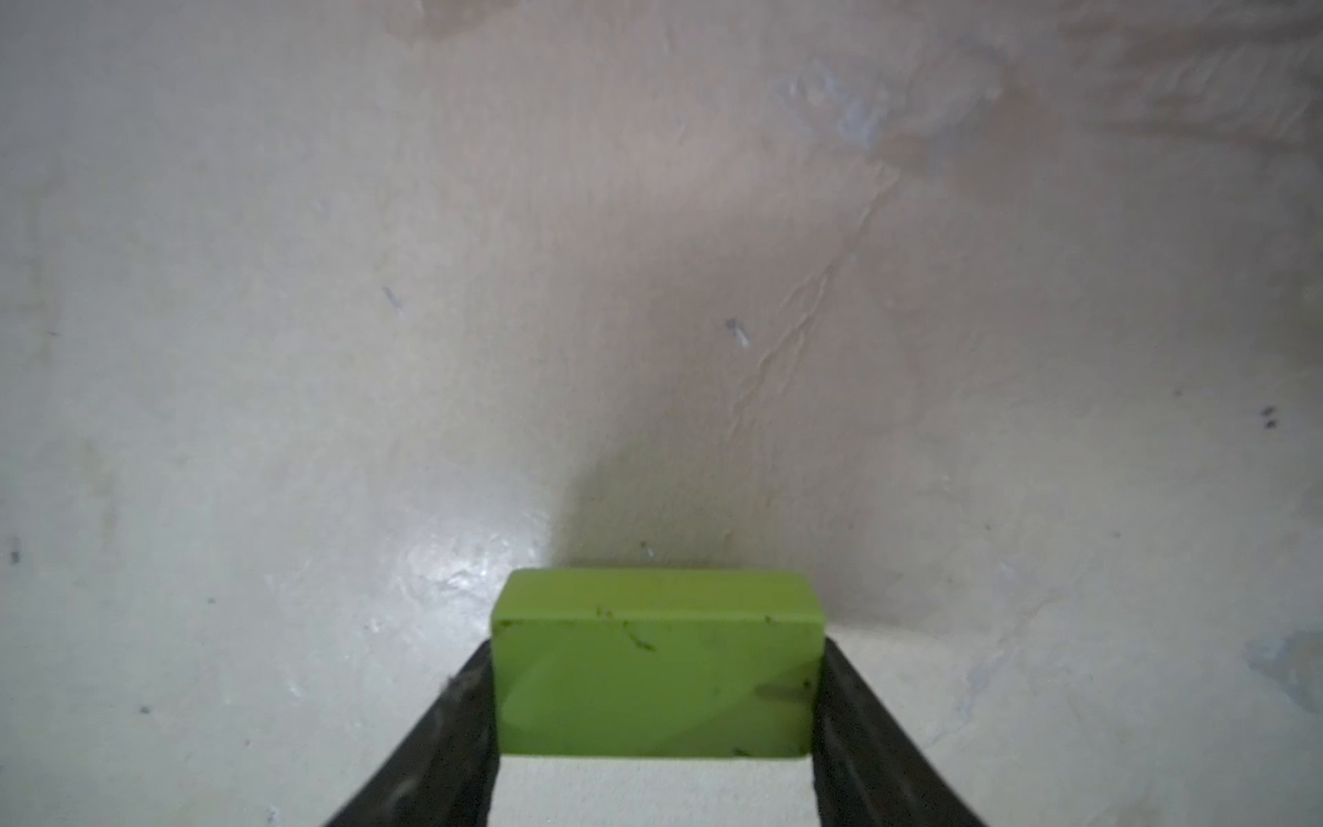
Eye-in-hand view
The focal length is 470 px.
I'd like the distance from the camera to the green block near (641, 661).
84 mm from the camera.
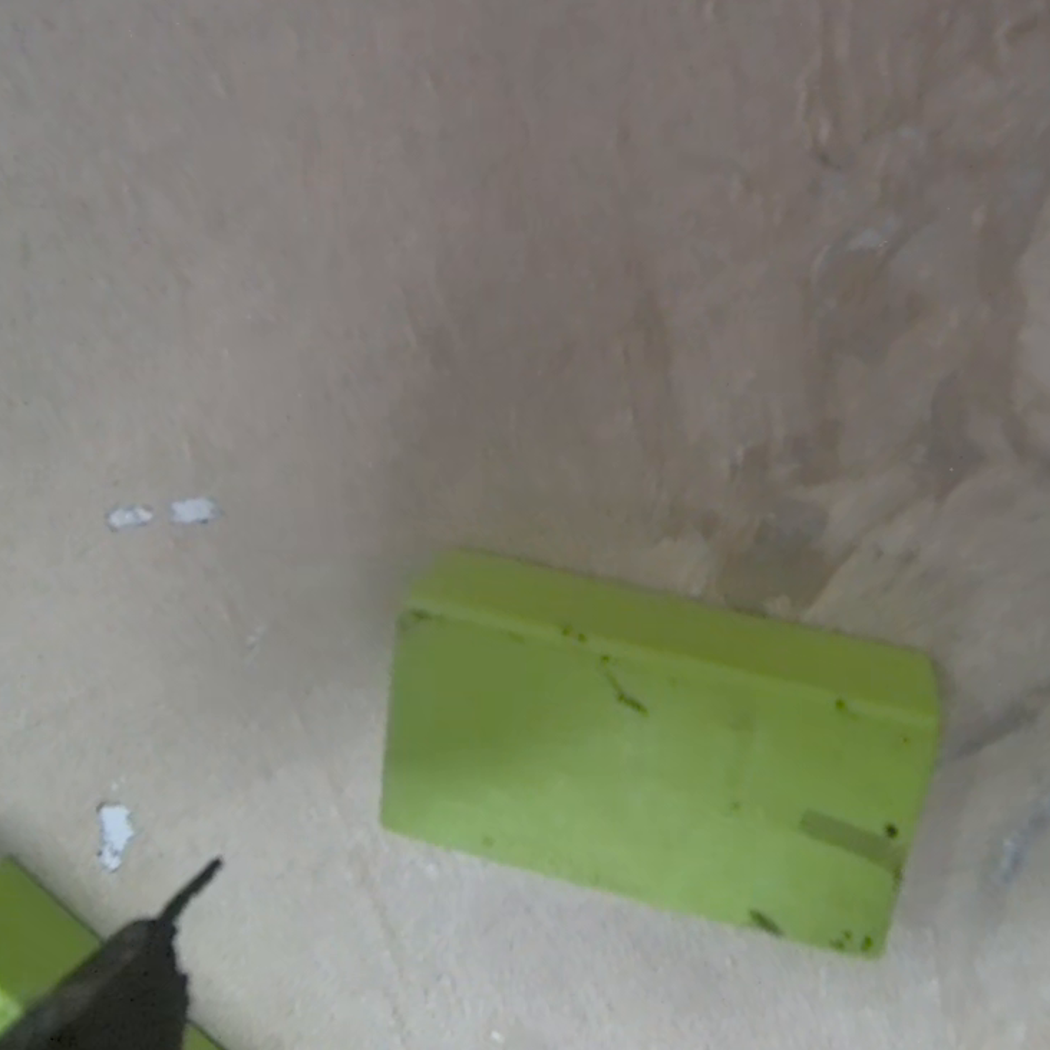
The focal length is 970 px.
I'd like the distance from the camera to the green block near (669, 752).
105 mm from the camera.
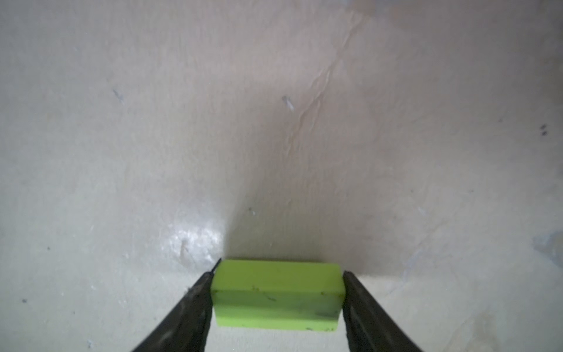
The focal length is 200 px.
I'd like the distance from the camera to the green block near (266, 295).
87 mm from the camera.
